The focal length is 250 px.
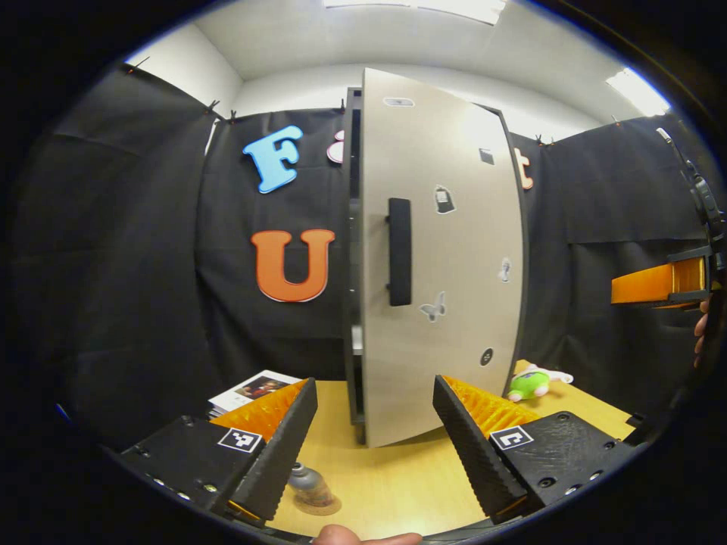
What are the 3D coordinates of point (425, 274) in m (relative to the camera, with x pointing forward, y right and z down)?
(0.300, 0.079, 0.003)

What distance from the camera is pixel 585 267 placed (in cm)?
76.6

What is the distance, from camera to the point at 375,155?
0.270 metres

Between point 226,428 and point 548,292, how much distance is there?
1183 mm

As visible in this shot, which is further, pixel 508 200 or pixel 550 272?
pixel 550 272

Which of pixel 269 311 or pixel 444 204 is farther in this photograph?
pixel 269 311

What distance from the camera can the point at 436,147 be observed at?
0.300 m

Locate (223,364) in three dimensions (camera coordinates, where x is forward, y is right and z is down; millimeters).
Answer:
(769, -554, 402)

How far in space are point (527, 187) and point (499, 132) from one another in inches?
28.13

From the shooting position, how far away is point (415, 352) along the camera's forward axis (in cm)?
30.0

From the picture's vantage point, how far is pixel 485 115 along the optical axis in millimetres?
347

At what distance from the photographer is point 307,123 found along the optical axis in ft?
2.743

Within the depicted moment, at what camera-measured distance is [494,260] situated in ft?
1.144

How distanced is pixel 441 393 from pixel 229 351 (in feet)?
2.935

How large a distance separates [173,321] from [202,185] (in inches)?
23.71

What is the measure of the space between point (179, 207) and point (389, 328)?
0.854 metres

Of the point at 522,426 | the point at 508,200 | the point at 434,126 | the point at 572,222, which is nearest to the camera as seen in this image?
the point at 522,426

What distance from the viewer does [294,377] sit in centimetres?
78.6

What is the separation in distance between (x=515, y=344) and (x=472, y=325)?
15.8 centimetres

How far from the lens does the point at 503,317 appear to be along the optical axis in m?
0.365

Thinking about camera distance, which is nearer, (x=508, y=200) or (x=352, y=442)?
(x=508, y=200)

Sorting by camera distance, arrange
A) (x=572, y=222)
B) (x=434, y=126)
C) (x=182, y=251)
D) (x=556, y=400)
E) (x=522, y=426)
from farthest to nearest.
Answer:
(x=572, y=222), (x=182, y=251), (x=556, y=400), (x=434, y=126), (x=522, y=426)

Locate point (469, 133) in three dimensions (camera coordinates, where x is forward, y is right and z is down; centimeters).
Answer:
(32.5, 17.8, -27.5)
